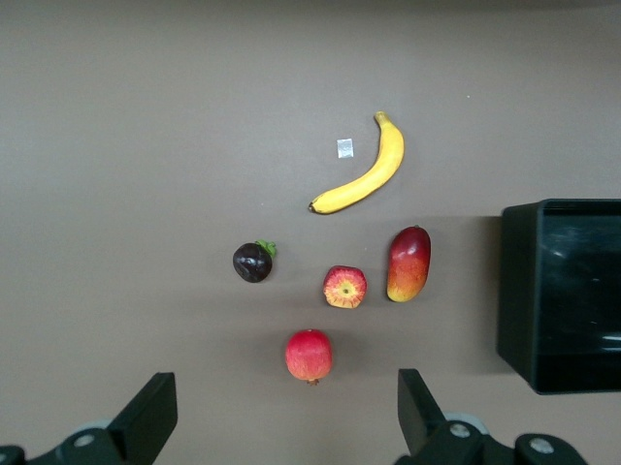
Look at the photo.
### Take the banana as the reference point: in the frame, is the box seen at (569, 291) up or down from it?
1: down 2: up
1

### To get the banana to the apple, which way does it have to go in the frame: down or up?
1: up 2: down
2

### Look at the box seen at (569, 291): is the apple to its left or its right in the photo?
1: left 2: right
1

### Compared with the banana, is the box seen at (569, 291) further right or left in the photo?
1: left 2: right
2

